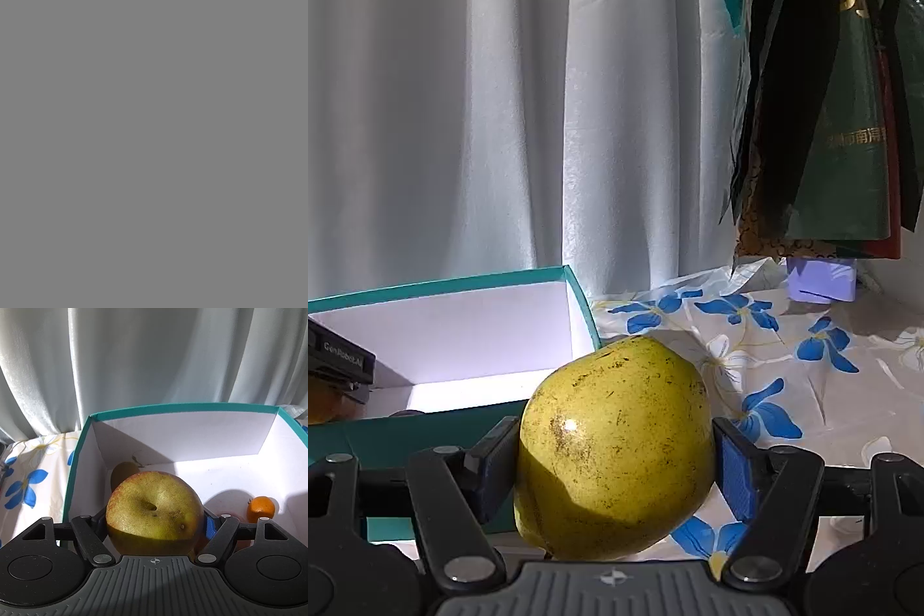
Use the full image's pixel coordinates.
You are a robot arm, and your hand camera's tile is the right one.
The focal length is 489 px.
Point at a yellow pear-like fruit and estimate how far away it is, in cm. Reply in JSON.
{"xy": [617, 453], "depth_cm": 10.5}
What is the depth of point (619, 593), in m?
0.052
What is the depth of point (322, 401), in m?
0.267
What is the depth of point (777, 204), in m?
0.421
